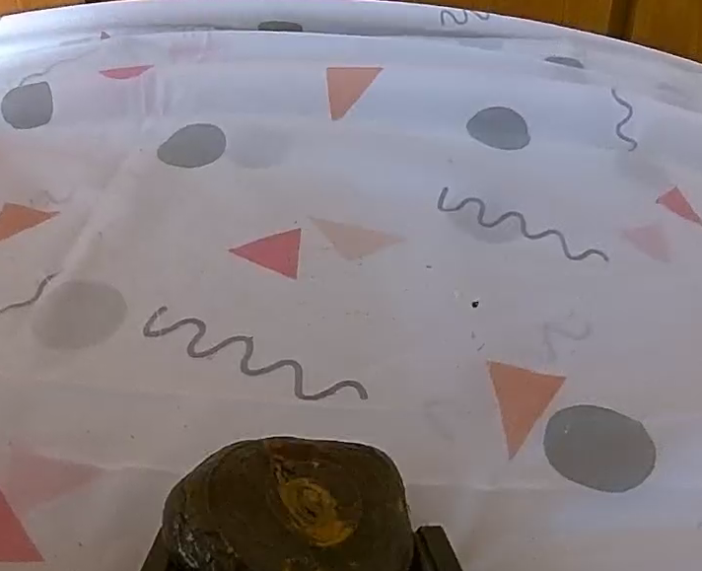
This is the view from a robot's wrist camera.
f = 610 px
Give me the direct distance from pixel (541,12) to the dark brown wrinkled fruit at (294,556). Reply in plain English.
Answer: ~410 mm
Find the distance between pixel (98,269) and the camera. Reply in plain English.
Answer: Roughly 190 mm.
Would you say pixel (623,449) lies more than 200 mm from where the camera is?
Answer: no
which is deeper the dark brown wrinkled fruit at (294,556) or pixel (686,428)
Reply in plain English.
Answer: Pixel (686,428), by depth.
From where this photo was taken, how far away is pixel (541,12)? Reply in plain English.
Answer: 390 mm or so.
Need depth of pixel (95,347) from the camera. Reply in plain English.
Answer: Pixel (95,347) sits about 161 mm away.
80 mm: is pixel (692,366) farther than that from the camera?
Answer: yes
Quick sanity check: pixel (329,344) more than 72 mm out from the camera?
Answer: yes
